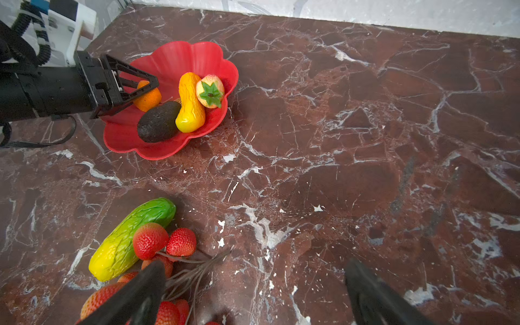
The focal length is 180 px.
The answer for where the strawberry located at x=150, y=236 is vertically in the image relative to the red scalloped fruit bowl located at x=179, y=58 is down.
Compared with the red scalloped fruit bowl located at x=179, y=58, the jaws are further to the right in the image.
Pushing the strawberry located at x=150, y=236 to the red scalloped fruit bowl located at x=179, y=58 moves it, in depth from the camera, farther
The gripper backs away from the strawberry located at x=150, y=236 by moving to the right.
